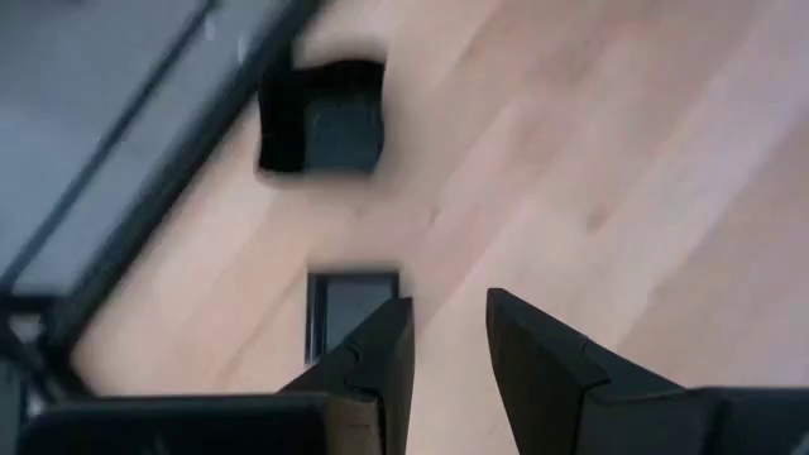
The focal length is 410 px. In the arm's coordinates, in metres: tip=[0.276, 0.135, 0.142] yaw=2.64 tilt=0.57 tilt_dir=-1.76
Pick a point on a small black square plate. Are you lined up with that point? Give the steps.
Small black square plate: pixel (346, 295)
Spot straight below the gripper: (472, 308)
Offset right in the image: about -0.081 m
Offset up in the image: about 0.008 m
Image right, in the arm's axes = (cos(yaw), sin(yaw)) = (cos(2.64), sin(2.64)) = (-0.877, 0.481)
Image up, in the arm's axes = (-sin(yaw), cos(yaw)) = (-0.481, -0.877)
Move = offset right * image right + offset up * image up = -0.081 * (-0.877, 0.481) + 0.008 * (-0.481, -0.877) = (0.067, -0.046) m
Target = tip + move = (0.276, 0.135) + (0.067, -0.046) = (0.343, 0.089) m
Distance to move = sqrt(0.067^2 + (-0.046)^2) = 0.081 m
Lined up (within 0.02 m)? 0.081 >= 0.02, so no
